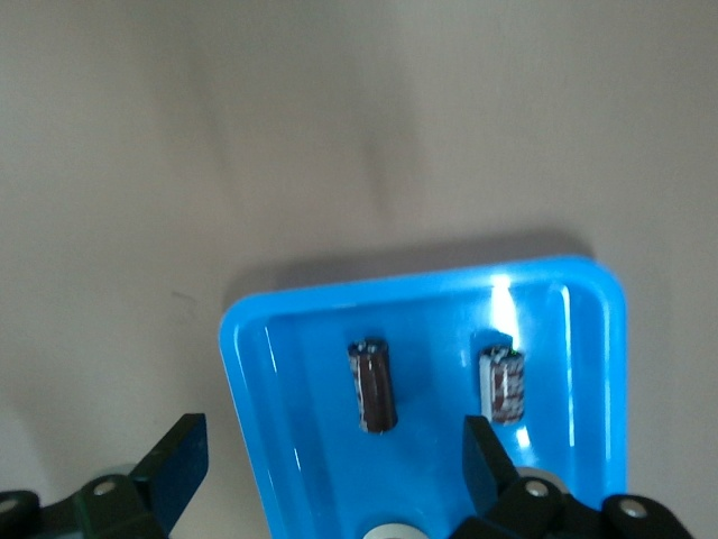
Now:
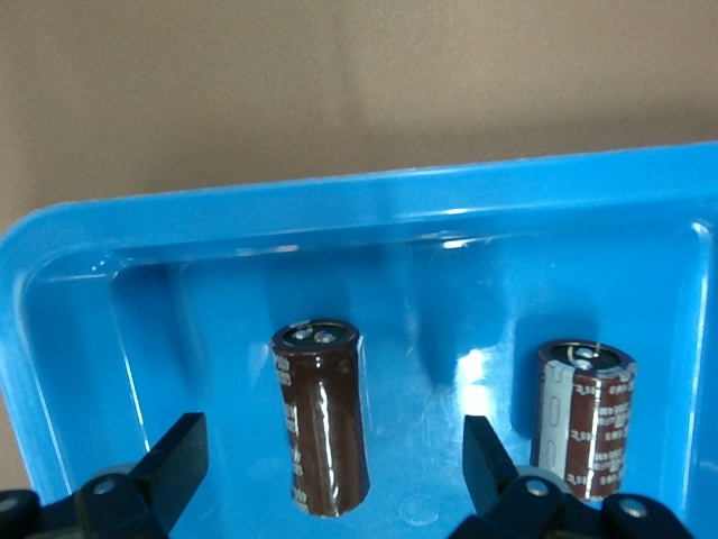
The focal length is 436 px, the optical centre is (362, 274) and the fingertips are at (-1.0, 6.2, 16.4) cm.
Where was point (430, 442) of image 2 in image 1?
[429, 399]
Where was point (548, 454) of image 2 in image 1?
[483, 403]
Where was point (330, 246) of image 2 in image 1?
[373, 304]
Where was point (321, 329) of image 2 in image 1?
[370, 344]
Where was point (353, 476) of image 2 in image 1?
[389, 413]
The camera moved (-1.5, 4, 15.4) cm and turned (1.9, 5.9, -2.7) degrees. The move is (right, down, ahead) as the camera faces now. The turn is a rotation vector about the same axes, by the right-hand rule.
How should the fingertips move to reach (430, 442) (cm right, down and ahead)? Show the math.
In image 1: (429, 399)
Lens distortion: small
With the camera's turn undone = (429, 399) rotated by (-1.9, -5.9, 2.7) degrees = (378, 415)
Shift in x = 378 − 430 = -52 px
Pixels from centre = 378 − 362 = 16 px
Depth = (focal length × move right − pixels from centre × move ahead) ÷ shift = (436 × (-1.5) − 16 × 15.4) ÷ (-52) = (-654 − 246.4) ÷ (-52) = -900.4 ÷ (-52) = 17.3 cm
Right of the camera = (x − centre x) × depth ÷ focal length = (430 − 362) × 17.3 ÷ 436 = 2.7 cm
Down from the camera = (y − centre y) × depth ÷ focal length = (442 − 274) × 17.3 ÷ 436 = 6.7 cm
From the fingertips = (right, down, depth) − fingertips = (2.7, 6.7, 17.3) − (-1.0, 6.2, 16.4) = (3.7, 0.5, 0.9) cm
If I closed now, would that point be between the fingertips? maybe
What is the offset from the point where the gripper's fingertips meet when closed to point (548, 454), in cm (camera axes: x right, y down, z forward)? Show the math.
In image 1: (483, 403)
Lens distortion: small
With the camera's turn undone = (483, 403) rotated by (-1.9, -5.9, 2.7) degrees = (430, 420)
Shift in x = 430 − 548 = -118 px
Pixels from centre = 430 − 362 = 68 px
Depth = (focal length × move right − pixels from centre × move ahead) ÷ shift = (436 × (-1.5) − 68 × 15.4) ÷ (-118) = (-654 − 1047.2) ÷ (-118) = -1701.2 ÷ (-118) = 14.4 cm
Right of the camera = (x − centre x) × depth ÷ focal length = (548 − 362) × 14.4 ÷ 436 = 6.1 cm
Down from the camera = (y − centre y) × depth ÷ focal length = (454 − 274) × 14.4 ÷ 436 = 5.9 cm
From the fingertips = (right, down, depth) − fingertips = (6.1, 5.9, 14.4) − (-1.0, 6.2, 16.4) = (7.1, -0.3, -2.0) cm
If I closed now, would that point be between the fingertips? no
